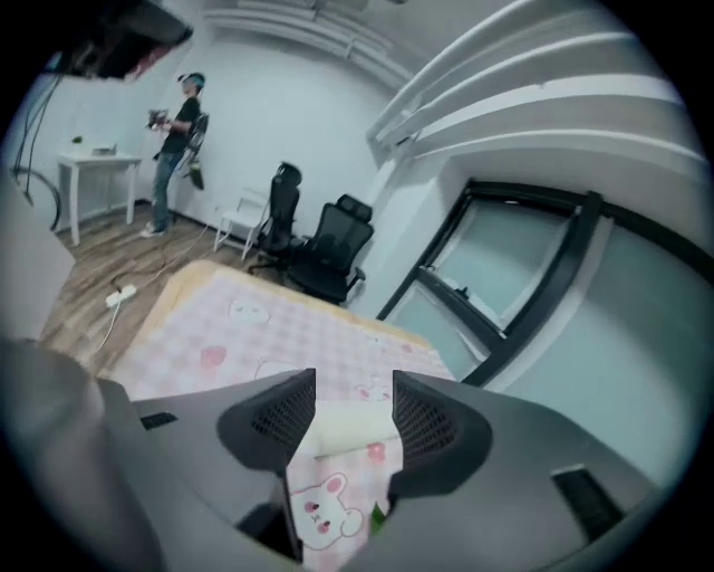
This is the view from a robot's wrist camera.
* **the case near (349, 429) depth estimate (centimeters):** 20
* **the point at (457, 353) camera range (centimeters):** 85
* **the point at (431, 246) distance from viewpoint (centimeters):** 127
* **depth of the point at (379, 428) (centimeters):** 22
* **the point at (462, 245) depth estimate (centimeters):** 111
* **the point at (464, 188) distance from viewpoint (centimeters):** 110
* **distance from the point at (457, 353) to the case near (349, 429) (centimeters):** 90
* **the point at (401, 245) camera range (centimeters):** 126
